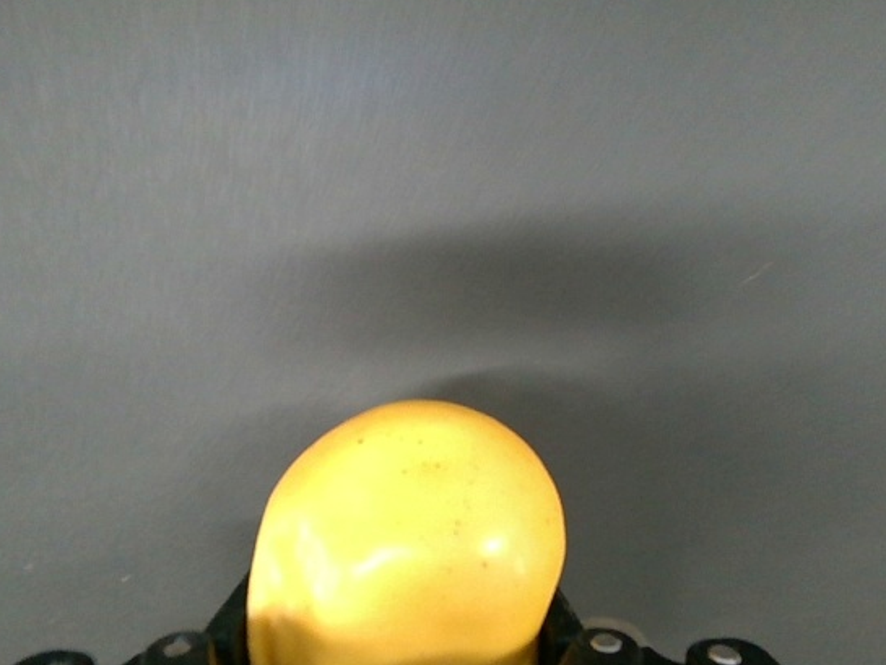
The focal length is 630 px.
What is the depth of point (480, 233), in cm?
16.3
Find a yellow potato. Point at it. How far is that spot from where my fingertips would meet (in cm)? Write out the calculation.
Where the fingertips would meet: at (402, 611), depth ≈ 16.4 cm
Yellow potato: at (410, 553), depth ≈ 11.1 cm
Forward = object depth - fingertip depth = 11.1 - 16.4 = -5.3 cm
Right of the fingertips ≈ 0.5 cm
Down from the fingertips ≈ -3.0 cm
Straight-line distance = sqrt(forward^2 + right^2 + down^2) = sqrt((-5.3)^2 + 0.5^2 + (-3.0)^2) = 6.1 cm
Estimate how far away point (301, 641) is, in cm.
11.5
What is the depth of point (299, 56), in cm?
15.1
